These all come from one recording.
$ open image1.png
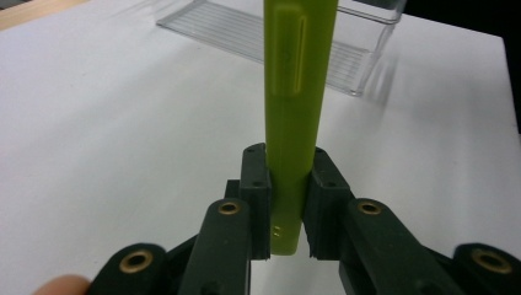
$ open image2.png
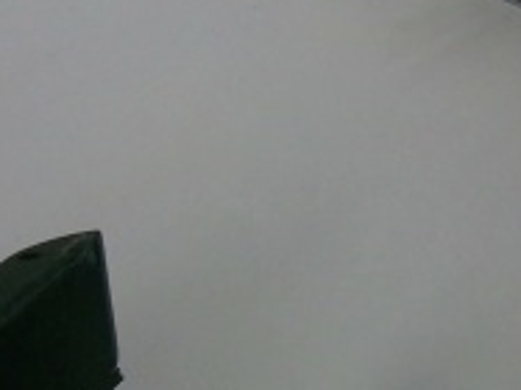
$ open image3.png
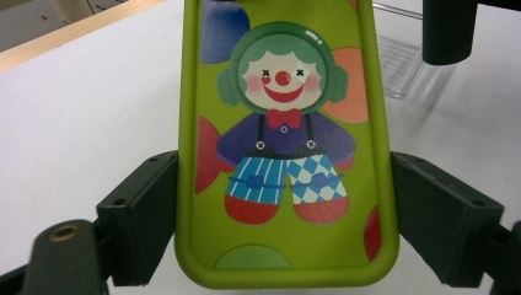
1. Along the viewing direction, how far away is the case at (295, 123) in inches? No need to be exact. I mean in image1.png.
Somewhere near 3 inches.
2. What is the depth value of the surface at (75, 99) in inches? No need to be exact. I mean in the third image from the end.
About 9 inches.
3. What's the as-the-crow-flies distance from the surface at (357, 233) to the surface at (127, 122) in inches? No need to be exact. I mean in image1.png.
Close to 8 inches.
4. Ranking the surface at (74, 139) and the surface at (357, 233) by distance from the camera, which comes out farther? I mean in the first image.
The surface at (74, 139), by depth.
